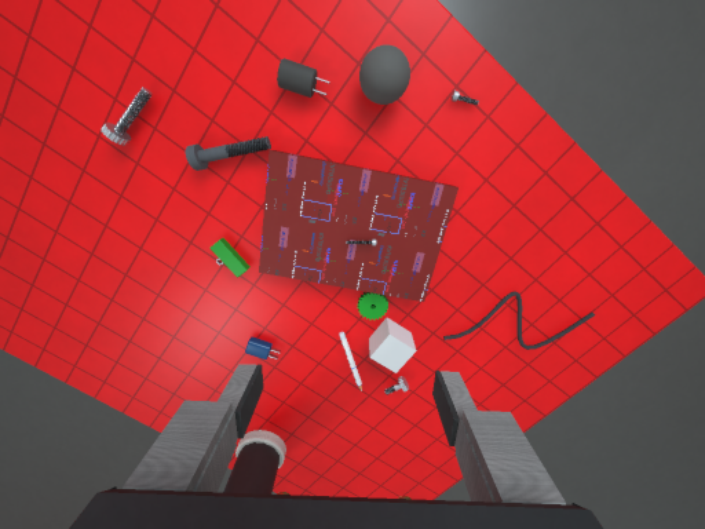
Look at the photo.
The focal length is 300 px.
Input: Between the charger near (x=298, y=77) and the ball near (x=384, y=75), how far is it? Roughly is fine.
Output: The distance is about 10 centimeters.
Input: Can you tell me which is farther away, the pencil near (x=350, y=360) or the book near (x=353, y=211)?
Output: The pencil is deeper.
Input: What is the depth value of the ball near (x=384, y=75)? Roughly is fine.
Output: Somewhere near 32 centimeters.
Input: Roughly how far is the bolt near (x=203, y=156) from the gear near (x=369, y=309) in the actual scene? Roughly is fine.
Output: Estimated: 30 centimeters.
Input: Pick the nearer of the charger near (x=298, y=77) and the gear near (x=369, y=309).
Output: That's the charger.
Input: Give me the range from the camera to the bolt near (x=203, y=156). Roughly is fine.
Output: Looks like 38 centimeters.
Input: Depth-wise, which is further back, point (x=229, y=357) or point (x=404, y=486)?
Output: Point (x=404, y=486) is more distant.
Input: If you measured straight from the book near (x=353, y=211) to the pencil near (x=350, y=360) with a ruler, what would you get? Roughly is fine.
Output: Somewhere around 25 centimeters.
